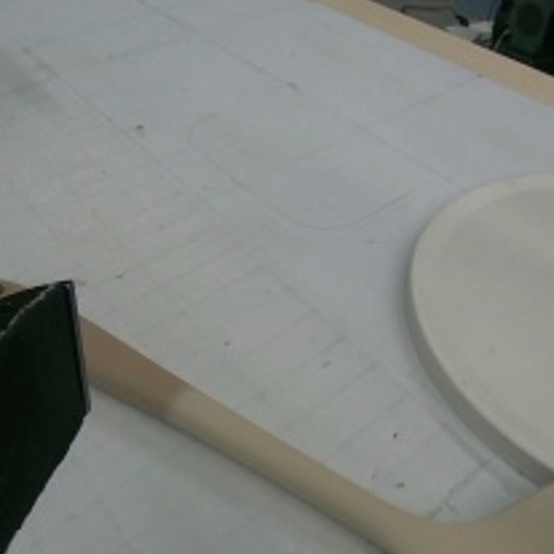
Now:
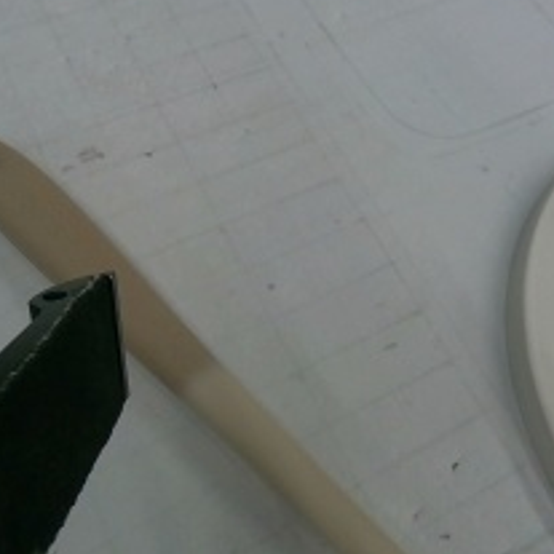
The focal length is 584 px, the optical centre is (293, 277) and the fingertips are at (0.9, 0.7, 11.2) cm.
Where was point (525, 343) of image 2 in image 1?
[426, 341]
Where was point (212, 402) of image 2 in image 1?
[193, 414]
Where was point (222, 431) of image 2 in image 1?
[205, 438]
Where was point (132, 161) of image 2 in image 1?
[108, 283]
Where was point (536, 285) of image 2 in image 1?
[422, 304]
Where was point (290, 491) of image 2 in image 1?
[268, 470]
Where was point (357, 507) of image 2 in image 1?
[323, 471]
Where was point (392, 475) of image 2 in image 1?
[348, 450]
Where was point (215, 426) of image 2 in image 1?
[198, 436]
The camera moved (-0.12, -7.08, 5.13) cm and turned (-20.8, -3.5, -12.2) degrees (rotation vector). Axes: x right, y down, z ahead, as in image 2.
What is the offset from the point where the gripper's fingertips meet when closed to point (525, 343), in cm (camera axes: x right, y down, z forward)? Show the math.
In image 1: (426, 341)
Lens distortion: small
With the camera's turn undone = (426, 341) rotated by (20.8, 3.5, 12.2) degrees = (473, 159)
Shift in y = 159 - 343 = -184 px
Pixels from centre = 159 - 277 = -118 px
Depth = (focal length * move down - pixels from centre * move ahead) / shift = (584 * (-7.08) - (-118) * 5.13) / (-184) = (-4134.72 - (-605.34)) / (-184) = -3529.38 / (-184) = 19.2 cm
Right of the camera = (x - centre x) * depth / focal length = (525 - 293) * 19.2 / 584 = 7.6 cm
Down from the camera = (y - centre y) * depth / focal length = (343 - 277) * 19.2 / 584 = 2.2 cm
Offset = (right, down, depth) - fingertips = (7.6, 2.2, 19.2) - (0.9, 0.7, 11.2) = (6.7, 1.5, 8.0) cm
Between the fingers? no
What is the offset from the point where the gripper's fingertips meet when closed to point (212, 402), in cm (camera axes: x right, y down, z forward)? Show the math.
In image 1: (193, 414)
Lens distortion: small
With the camera's turn undone = (193, 414) rotated by (20.8, 3.5, 12.2) degrees = (227, 180)
Shift in y = 180 - 402 = -222 px
Pixels from centre = 180 - 277 = -97 px
Depth = (focal length * move down - pixels from centre * move ahead) / shift = (584 * (-7.08) - (-97) * 5.13) / (-222) = (-4134.72 - (-497.61)) / (-222) = -3637.11 / (-222) = 16.4 cm
Right of the camera = (x - centre x) * depth / focal length = (212 - 293) * 16.4 / 584 = -2.3 cm
Down from the camera = (y - centre y) * depth / focal length = (402 - 277) * 16.4 / 584 = 3.5 cm
Offset = (right, down, depth) - fingertips = (-2.3, 3.5, 16.4) - (0.9, 0.7, 11.2) = (-3.2, 2.8, 5.2) cm
Between the fingers? no
